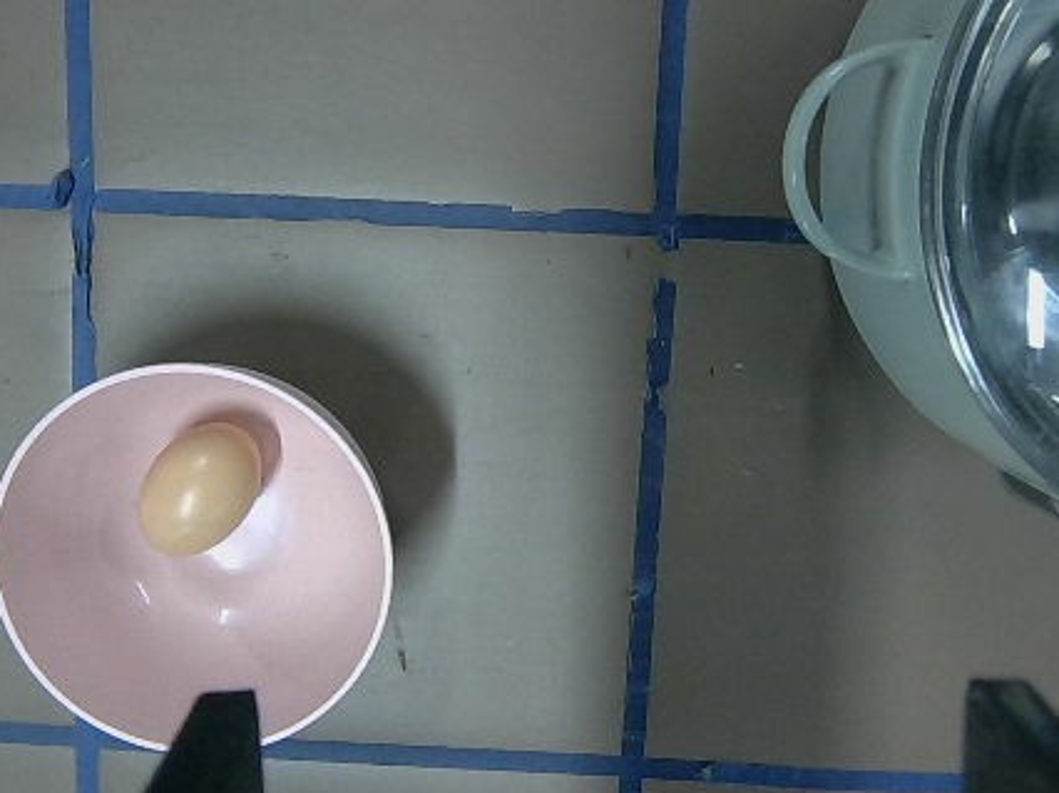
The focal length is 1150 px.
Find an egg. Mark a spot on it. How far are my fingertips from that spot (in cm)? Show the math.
Where the fingertips would meet: at (603, 716), depth ≈ 16.0 cm
Egg: at (200, 483), depth ≈ 44.8 cm
Forward = object depth − fingertip depth = 44.8 − 16.0 = 28.8 cm
Right of the fingertips ≈ -13.4 cm
Down from the fingertips ≈ 1.3 cm
Total distance = √(forward² + right² + down²) = √(28.8² + (-13.4)² + 1.3²) = 31.8 cm
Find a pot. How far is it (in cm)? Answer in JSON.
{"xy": [881, 284], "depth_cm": 38.7}
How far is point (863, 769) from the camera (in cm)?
50.3
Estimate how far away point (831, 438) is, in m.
0.481
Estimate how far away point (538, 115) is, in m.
0.464
